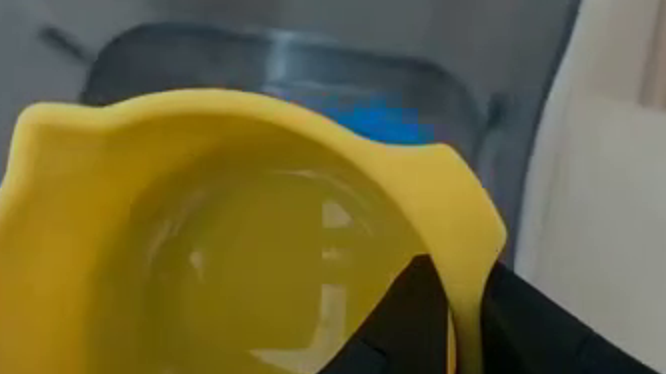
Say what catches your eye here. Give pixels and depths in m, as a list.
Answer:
- blue cup (385, 123): 0.185 m

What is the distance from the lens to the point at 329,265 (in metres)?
0.126

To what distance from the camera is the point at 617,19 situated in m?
0.182

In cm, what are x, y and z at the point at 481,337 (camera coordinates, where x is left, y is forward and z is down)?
(-2.0, 8.6, 2.0)

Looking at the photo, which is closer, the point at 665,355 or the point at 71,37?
the point at 665,355

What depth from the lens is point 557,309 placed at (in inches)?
3.16

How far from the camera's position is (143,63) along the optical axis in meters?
0.200

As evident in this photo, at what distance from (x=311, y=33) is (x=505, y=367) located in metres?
0.139

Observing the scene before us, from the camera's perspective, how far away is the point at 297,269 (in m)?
0.127

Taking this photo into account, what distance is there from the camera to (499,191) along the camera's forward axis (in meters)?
0.178

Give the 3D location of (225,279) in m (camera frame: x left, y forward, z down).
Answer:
(0.021, 0.130, 0.018)

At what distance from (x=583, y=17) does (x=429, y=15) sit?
4.5 centimetres

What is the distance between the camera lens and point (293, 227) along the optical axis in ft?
0.418

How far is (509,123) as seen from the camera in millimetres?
181

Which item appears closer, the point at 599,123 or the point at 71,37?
the point at 599,123

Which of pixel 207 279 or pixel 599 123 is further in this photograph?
pixel 599 123

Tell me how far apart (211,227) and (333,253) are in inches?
0.98

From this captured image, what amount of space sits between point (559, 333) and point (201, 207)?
3.08 inches
